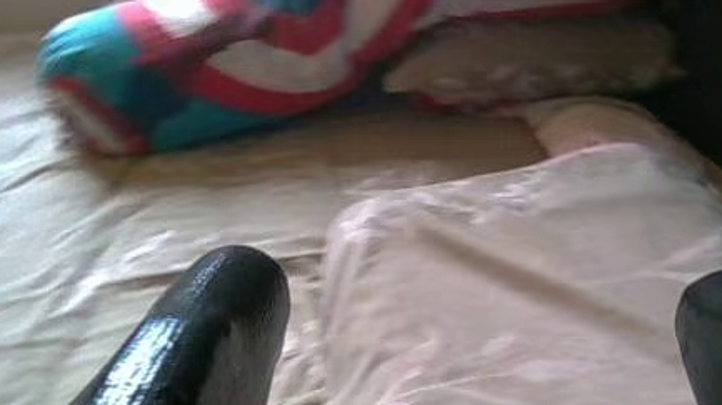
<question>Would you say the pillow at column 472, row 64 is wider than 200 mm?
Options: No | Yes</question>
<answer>No</answer>
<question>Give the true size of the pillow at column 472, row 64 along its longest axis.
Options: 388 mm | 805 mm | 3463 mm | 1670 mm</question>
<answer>388 mm</answer>
